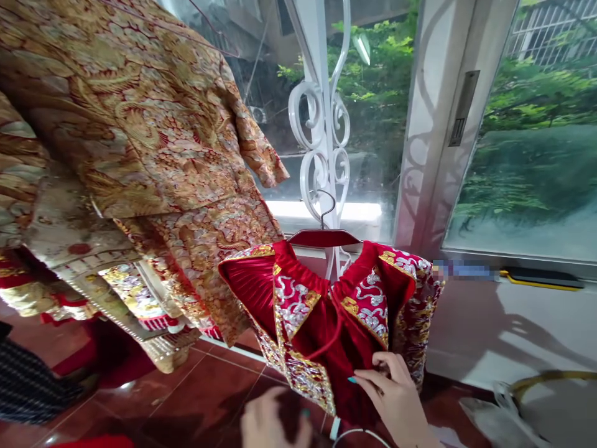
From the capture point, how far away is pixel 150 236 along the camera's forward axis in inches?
16.94

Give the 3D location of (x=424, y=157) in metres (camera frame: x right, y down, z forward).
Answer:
(0.334, -0.235, 0.491)

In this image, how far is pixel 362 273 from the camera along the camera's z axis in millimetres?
337

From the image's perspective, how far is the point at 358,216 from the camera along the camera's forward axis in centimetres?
136.8

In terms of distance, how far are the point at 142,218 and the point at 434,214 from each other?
73.1 cm

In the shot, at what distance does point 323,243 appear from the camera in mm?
340

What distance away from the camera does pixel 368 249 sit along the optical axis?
33.1 cm

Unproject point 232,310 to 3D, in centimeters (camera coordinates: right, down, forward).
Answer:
(-19.5, 34.3, 62.7)

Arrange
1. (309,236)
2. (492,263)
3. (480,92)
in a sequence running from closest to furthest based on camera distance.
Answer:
1. (309,236)
2. (480,92)
3. (492,263)

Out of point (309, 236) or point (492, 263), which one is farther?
point (492, 263)

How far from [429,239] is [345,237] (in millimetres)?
476

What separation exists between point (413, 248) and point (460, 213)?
143.1 cm

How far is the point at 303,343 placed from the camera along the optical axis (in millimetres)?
366

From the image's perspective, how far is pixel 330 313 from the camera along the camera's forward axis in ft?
1.138

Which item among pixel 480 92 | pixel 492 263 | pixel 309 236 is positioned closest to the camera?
pixel 309 236

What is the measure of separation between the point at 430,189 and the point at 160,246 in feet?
2.276

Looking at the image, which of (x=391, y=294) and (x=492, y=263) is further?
(x=492, y=263)

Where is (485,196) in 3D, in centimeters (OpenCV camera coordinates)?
(194.7, -38.5, 186.0)

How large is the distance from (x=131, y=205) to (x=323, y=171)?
0.336m

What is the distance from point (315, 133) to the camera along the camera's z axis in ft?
0.904

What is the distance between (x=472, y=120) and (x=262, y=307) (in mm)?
724

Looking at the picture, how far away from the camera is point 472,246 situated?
1.994 feet
